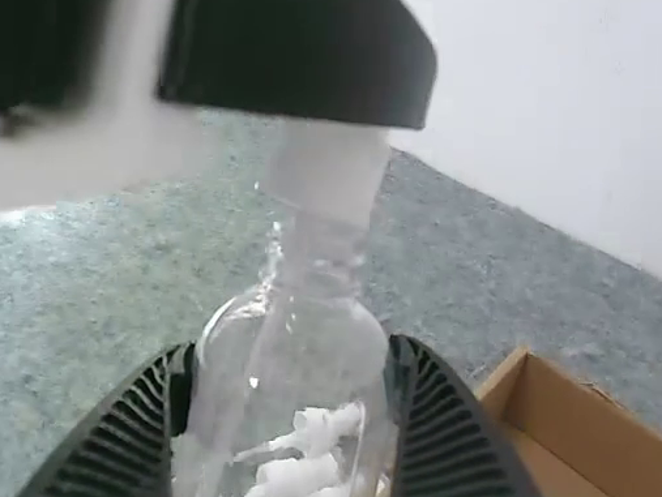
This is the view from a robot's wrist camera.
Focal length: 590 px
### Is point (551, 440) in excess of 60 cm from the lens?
No

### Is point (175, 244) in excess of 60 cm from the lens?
No

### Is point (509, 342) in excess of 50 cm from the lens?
No

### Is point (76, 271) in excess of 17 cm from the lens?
Yes

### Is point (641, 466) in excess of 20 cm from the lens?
Yes

